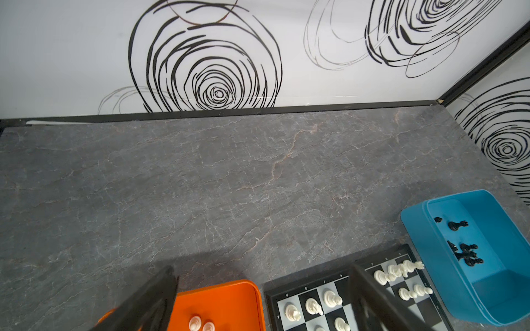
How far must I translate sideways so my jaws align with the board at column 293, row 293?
Right 4.7 centimeters
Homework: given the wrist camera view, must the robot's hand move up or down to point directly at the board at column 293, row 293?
Down
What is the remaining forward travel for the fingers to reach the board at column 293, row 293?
10.6 centimeters
